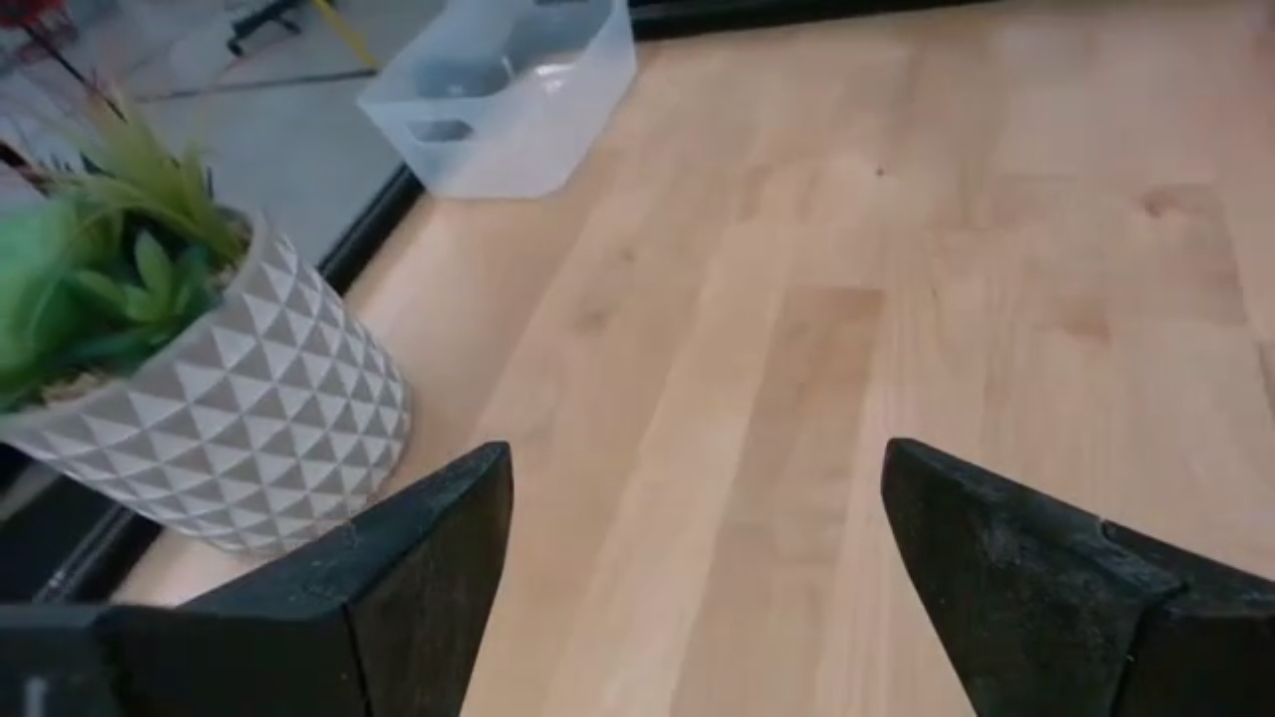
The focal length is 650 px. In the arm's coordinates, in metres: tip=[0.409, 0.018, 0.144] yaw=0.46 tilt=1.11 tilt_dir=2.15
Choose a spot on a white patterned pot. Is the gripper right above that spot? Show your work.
White patterned pot: pixel (242, 441)
Where the gripper would land: (780, 713)
Offset right in the picture: about -0.193 m
Offset up in the picture: about 0.092 m
Picture right, in the arm's axes = (cos(yaw), sin(yaw)) = (cos(0.46), sin(0.46)) = (0.896, 0.444)
Picture up, in the arm's axes = (-sin(yaw), cos(yaw)) = (-0.444, 0.896)
Move = offset right * picture right + offset up * picture up = -0.193 * (0.896, 0.444) + 0.092 * (-0.444, 0.896) = (-0.214, -0.003) m
New position = tip + move = (0.409, 0.018) + (-0.214, -0.003) = (0.195, 0.015) m
Length of the move = sqrt((-0.214)^2 + (-0.003)^2) = 0.214 m
Lined up (within 0.02 m)? 0.214 >= 0.02, so no
